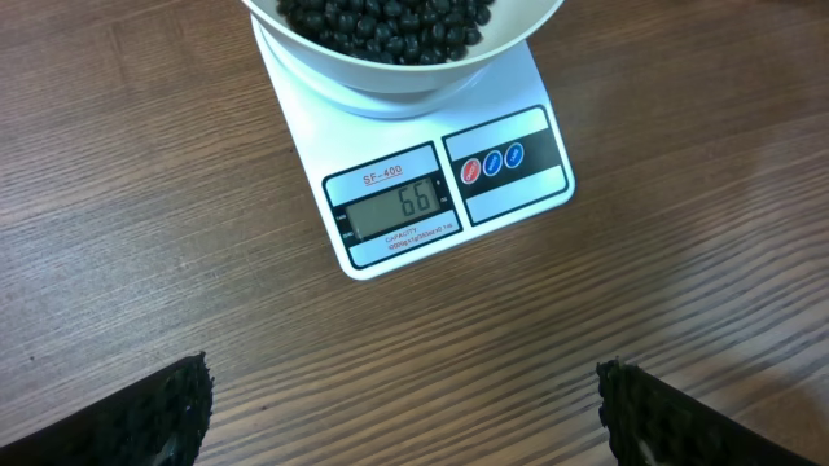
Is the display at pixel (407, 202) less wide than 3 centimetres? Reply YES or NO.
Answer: YES
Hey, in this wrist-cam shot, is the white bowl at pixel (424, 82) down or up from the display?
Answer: up
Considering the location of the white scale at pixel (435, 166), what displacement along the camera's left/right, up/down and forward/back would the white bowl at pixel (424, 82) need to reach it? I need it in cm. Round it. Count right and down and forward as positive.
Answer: [1, 3, 6]
